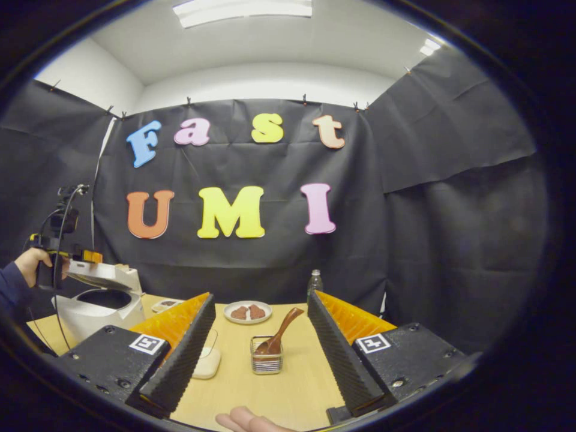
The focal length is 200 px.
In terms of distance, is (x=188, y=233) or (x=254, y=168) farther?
(x=254, y=168)

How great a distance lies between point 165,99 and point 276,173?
5.178 ft

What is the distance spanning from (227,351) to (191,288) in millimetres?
547

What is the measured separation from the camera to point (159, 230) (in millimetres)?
858

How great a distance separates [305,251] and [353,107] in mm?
1219

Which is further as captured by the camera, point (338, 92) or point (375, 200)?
point (338, 92)

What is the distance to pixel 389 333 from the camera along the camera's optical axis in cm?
7.1

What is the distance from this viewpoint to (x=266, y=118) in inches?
41.29

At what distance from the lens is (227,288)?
0.883m

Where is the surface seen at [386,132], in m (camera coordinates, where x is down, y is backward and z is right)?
(-0.573, -0.977, 0.628)

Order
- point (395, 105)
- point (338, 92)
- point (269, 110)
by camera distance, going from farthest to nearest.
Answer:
1. point (338, 92)
2. point (269, 110)
3. point (395, 105)

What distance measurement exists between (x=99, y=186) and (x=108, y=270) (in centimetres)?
93.5

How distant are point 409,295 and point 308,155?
1.037 m

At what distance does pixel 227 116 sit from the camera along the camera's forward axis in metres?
1.000

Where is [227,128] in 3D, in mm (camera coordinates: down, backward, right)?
(-596, -1000, -343)

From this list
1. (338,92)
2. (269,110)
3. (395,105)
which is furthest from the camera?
(338,92)

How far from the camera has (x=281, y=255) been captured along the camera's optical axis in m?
0.948

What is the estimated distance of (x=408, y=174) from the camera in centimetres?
86.1

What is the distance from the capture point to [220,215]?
3.107ft

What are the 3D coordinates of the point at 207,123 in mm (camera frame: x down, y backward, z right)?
(-646, -977, -463)

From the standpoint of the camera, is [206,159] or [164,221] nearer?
[164,221]

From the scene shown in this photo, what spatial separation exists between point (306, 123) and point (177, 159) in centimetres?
81.8

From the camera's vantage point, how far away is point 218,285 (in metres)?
0.877
